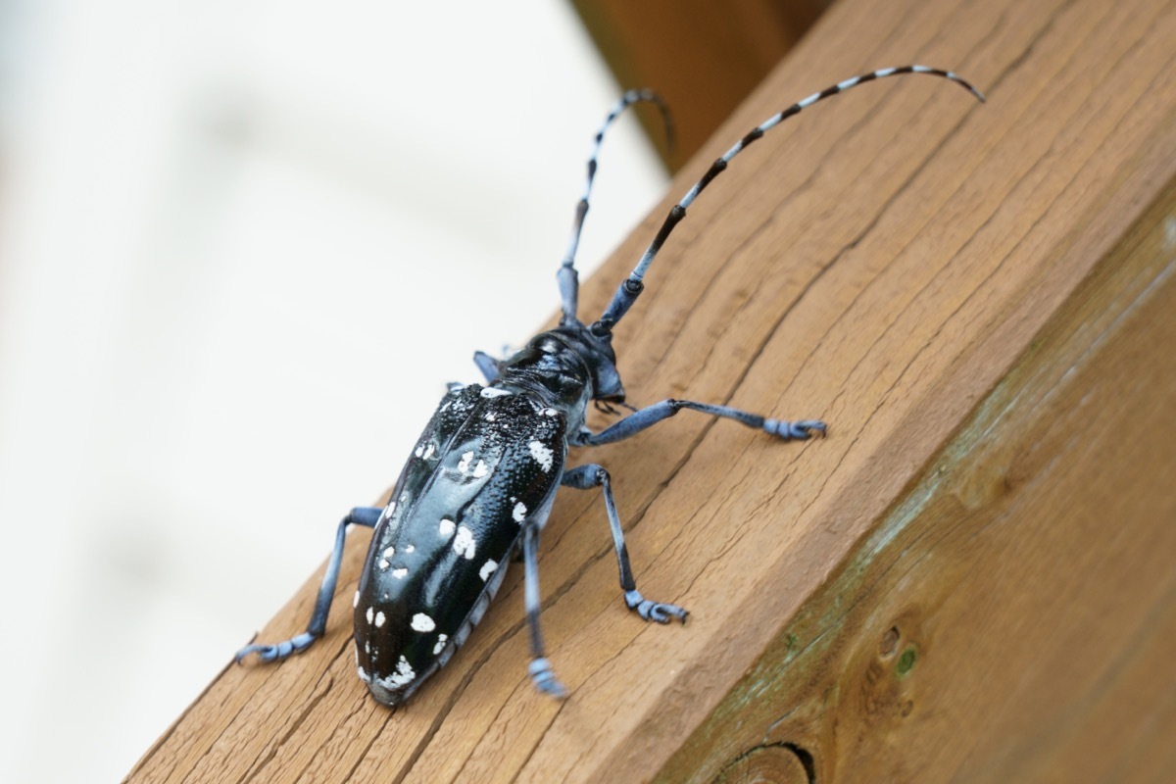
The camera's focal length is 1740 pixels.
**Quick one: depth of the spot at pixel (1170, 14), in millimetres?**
112 millimetres

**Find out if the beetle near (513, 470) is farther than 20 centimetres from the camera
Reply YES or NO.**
NO

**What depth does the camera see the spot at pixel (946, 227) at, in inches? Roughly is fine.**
4 inches

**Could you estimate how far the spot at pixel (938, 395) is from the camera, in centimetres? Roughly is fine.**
9 centimetres

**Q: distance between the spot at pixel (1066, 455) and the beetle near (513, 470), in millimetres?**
33 millimetres

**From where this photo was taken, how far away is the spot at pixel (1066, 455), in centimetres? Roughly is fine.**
10 centimetres

